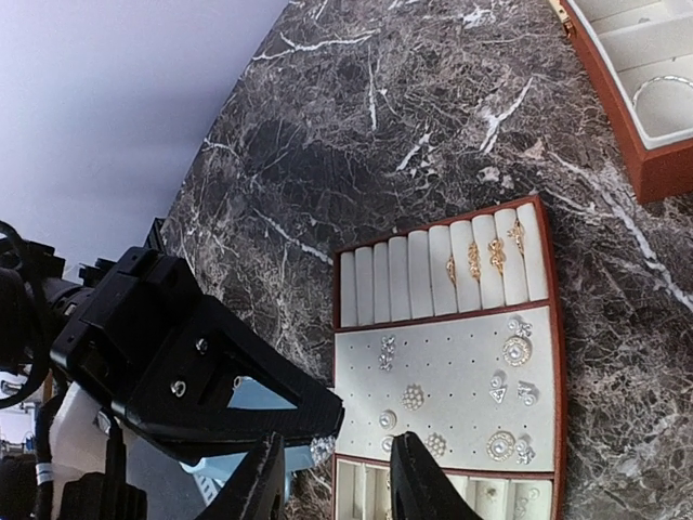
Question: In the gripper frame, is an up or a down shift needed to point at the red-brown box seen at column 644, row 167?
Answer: up

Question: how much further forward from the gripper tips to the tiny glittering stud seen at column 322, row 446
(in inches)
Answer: 0.9 inches

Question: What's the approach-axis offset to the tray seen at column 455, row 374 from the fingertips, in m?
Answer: 0.088 metres

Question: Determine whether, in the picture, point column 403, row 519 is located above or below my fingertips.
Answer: below

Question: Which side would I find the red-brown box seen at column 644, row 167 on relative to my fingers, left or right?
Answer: right

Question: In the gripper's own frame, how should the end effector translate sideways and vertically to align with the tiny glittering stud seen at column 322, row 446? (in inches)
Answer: left 0.2 inches, then down 1.2 inches

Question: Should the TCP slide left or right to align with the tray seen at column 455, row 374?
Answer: right

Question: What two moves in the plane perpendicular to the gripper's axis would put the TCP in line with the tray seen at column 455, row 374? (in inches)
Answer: right 2.6 inches, then down 2.2 inches

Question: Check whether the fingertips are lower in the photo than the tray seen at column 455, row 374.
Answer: yep

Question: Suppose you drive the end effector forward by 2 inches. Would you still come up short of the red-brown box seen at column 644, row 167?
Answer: yep

